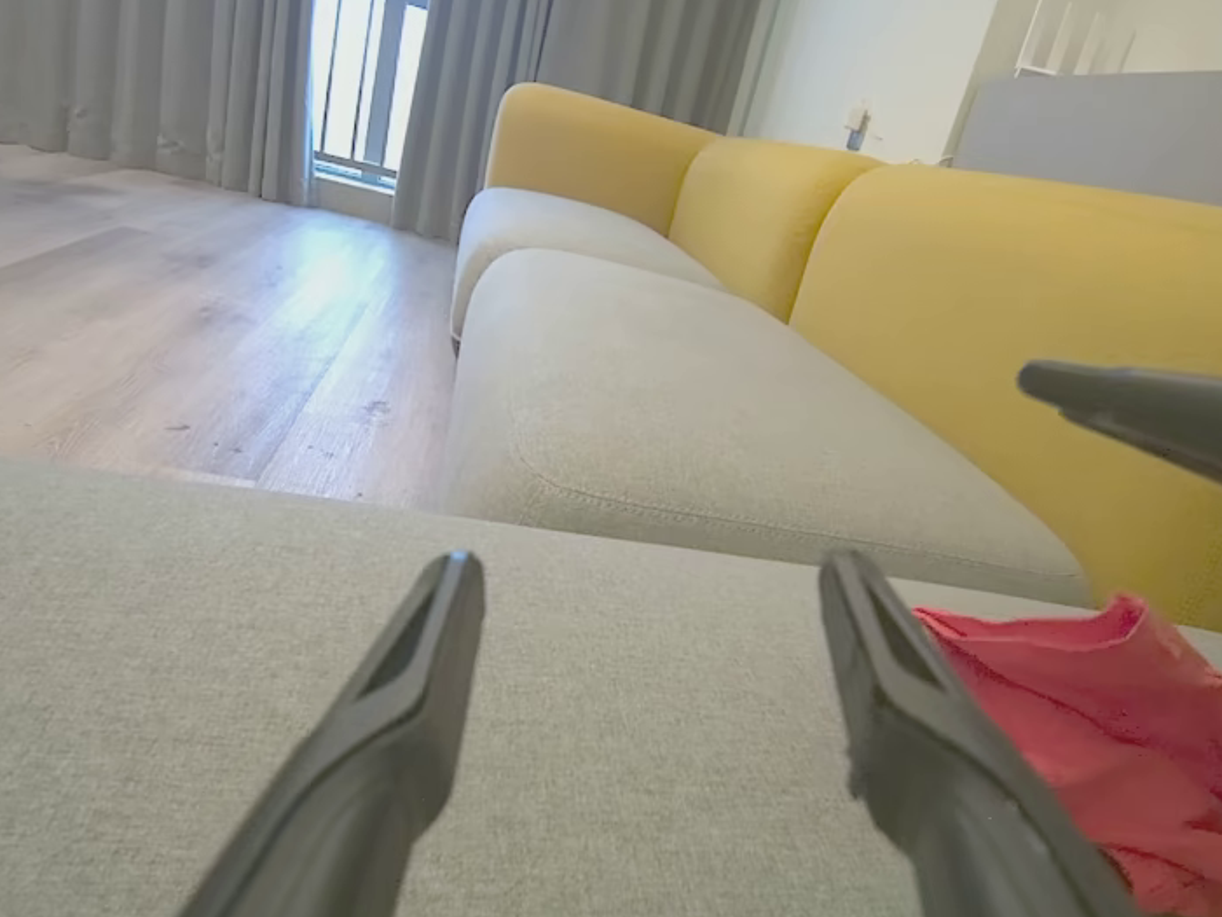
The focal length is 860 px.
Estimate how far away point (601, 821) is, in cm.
26.3
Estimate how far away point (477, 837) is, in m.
0.245
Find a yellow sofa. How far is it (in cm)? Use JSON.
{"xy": [1098, 278], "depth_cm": 91.4}
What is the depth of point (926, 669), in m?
0.087
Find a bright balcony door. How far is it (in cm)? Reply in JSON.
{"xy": [367, 20], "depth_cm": 336.4}
